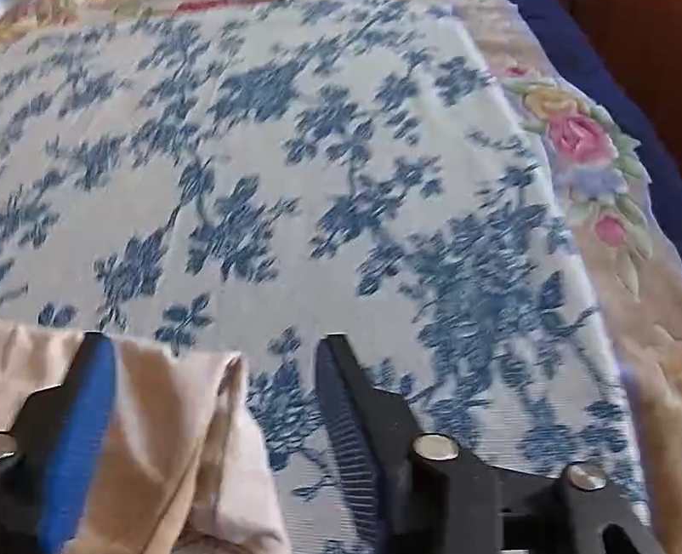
does pixel (400, 168) exceed 50cm in distance from the camera
Write 1 for yes and 0 for no. 0
How far from the camera would you say pixel (58, 6) is in cm? 106.7cm
how far away is pixel (131, 282) from the camera in this shot
(in cm) 18.7cm
Checking: how far is pixel (131, 471) from pixel (58, 6) in cm? 135.9cm
Find the distance between pixel (302, 35) and the camera. (in cm) 31.8cm
Estimate how far pixel (315, 273) lies from pixel (302, 35) in the physical scene. (in cm) 20.0cm
Depth to pixel (315, 273), please. (in cm) 19.2cm
Pixel (611, 220) is how far from the camera in cm? 58.6cm
